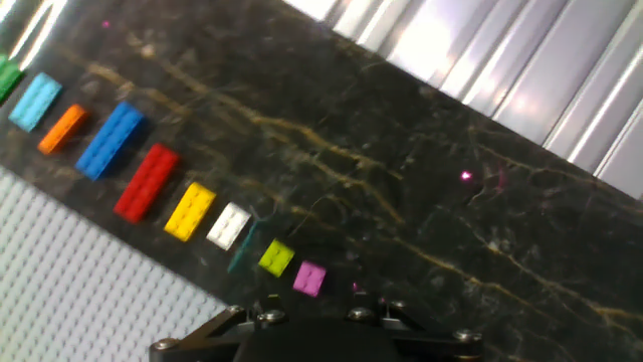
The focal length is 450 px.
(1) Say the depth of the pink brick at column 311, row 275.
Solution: roughly 28.8 centimeters
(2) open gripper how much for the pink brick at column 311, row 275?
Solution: roughly 1.6 centimeters
